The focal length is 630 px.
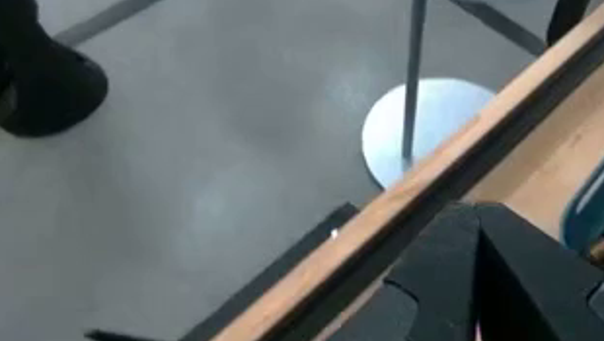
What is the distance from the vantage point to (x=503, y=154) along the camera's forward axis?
478mm

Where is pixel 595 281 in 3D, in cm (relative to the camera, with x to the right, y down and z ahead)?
(3.4, 1.3, 7.1)

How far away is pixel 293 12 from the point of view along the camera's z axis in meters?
1.842

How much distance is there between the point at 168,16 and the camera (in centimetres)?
185.9

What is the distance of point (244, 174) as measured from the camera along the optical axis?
154.5 cm

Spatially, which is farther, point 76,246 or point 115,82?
point 115,82

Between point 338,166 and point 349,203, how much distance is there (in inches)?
4.19

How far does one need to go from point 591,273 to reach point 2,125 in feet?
5.723

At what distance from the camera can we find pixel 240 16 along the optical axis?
1.843 meters

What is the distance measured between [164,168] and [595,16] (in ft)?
3.886

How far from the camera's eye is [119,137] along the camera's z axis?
162.7 cm

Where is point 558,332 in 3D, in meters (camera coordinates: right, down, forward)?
(0.026, 0.016, 0.062)

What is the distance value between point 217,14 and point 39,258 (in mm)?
798

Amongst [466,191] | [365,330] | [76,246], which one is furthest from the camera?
[76,246]

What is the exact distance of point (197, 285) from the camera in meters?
1.399

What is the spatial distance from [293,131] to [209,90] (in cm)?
25.9

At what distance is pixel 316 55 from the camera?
174.1 cm

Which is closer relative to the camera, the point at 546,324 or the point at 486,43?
the point at 546,324

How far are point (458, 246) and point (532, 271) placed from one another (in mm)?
12

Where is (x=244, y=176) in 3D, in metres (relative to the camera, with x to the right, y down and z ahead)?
(-0.127, 0.011, 1.541)

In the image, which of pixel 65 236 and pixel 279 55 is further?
pixel 279 55

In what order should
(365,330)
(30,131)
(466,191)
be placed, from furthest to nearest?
(30,131) → (466,191) → (365,330)

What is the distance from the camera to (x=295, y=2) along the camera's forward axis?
1.863m
